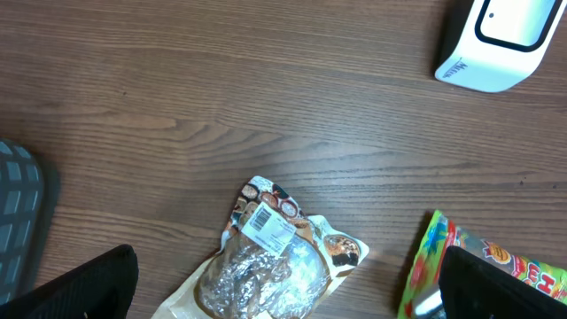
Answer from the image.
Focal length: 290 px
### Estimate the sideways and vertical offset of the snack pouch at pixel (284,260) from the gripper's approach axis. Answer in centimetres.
Left: 0.1 centimetres, then down: 15.5 centimetres.

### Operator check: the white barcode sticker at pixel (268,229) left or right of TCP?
Left.

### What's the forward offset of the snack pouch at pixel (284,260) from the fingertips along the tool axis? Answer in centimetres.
Around 15.4 centimetres.

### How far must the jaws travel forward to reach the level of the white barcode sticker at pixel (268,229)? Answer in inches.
Around 6.8 inches.

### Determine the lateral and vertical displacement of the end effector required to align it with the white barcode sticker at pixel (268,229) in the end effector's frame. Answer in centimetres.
Left: 1.8 centimetres, then down: 12.9 centimetres.

